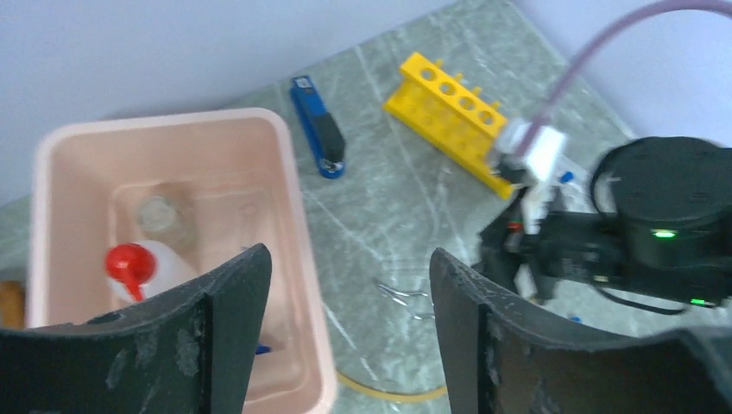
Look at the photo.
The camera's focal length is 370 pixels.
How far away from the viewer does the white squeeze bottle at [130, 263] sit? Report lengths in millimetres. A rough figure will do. Around 297 mm.
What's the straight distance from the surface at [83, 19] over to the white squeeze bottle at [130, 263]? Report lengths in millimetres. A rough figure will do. Around 217 mm.
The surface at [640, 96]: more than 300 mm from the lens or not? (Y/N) Y.
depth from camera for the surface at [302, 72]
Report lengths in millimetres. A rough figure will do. Around 568 mm.
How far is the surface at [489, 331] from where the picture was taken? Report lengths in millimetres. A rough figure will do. Around 79 mm.
